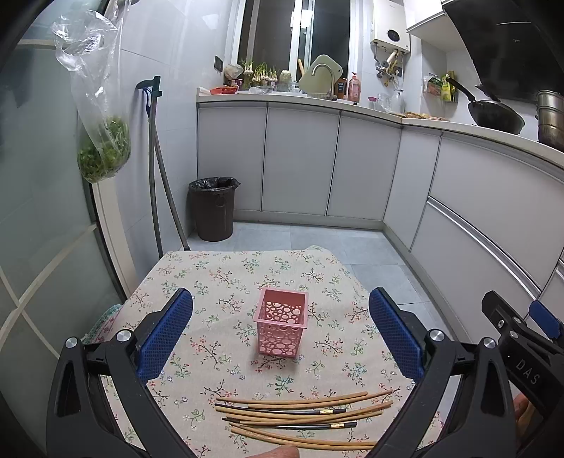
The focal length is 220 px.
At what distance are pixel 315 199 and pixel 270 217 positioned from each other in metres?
0.305

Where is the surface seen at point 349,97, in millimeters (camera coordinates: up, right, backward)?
(1087, 554, -1474)

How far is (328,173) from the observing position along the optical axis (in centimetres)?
122.1

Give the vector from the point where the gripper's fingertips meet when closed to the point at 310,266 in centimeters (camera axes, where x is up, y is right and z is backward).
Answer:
(-6.1, 7.4, -43.0)

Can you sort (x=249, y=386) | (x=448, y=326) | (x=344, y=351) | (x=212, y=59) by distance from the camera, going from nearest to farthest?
(x=249, y=386) → (x=344, y=351) → (x=448, y=326) → (x=212, y=59)

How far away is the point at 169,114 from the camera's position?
0.753m

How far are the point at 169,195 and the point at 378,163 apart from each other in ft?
3.716

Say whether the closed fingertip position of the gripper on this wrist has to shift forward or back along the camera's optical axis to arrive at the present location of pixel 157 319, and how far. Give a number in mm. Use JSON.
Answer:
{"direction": "back", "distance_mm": 53}

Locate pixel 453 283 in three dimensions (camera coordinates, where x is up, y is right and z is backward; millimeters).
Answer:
(-216, 695, -658)

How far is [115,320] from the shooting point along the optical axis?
0.331 metres

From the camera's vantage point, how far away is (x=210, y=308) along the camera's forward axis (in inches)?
16.38

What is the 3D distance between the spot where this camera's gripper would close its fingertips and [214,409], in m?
0.275

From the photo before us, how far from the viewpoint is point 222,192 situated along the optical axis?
101.9 centimetres

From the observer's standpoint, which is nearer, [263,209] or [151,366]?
[151,366]

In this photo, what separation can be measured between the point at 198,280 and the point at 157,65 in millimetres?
790

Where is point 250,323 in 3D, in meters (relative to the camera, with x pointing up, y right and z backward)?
(-0.184, -0.062, -0.396)

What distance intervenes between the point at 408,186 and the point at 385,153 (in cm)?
25.5

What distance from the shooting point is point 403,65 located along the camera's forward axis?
1.227m

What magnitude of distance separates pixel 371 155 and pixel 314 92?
656 mm

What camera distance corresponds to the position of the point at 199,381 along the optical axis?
271 millimetres

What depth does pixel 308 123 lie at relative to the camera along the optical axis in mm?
1087

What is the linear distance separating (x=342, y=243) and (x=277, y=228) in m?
0.406

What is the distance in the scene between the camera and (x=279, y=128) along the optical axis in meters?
1.100

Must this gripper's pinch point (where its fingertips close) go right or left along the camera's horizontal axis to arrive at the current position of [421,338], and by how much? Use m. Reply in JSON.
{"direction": "right", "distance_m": 0.055}

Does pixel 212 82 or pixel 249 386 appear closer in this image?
pixel 249 386

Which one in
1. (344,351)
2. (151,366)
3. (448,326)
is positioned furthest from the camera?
(448,326)

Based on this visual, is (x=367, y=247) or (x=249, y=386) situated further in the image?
(x=367, y=247)
